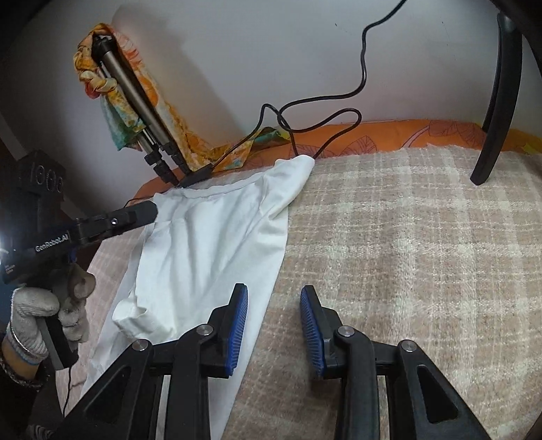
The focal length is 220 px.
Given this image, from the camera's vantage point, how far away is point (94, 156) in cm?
48.8

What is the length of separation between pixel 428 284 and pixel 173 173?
39.6 centimetres

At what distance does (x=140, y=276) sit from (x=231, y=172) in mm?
177

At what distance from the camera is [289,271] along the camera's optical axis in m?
0.146

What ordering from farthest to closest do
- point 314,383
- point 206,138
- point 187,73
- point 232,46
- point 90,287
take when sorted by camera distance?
point 206,138
point 187,73
point 232,46
point 90,287
point 314,383

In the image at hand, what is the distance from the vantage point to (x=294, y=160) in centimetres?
18.7

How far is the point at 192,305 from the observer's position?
0.152m

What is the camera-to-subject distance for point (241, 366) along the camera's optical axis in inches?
4.43

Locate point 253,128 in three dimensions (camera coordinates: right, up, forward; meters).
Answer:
(-0.026, 0.138, 0.301)

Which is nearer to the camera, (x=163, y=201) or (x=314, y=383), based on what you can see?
(x=314, y=383)

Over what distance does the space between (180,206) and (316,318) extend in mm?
244

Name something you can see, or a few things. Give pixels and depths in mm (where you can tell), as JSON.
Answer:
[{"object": "dark tripod leg", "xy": [498, 95]}, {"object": "blanket", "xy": [408, 256], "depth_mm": 114}]

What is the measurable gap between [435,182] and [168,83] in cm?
36.6

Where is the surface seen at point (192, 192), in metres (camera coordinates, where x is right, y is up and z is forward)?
(-0.110, 0.040, 0.285)

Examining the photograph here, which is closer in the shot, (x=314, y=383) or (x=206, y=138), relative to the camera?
(x=314, y=383)

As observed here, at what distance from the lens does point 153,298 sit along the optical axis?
0.470 feet

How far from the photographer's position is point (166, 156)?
34.3 cm

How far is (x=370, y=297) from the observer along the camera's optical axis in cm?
11.0
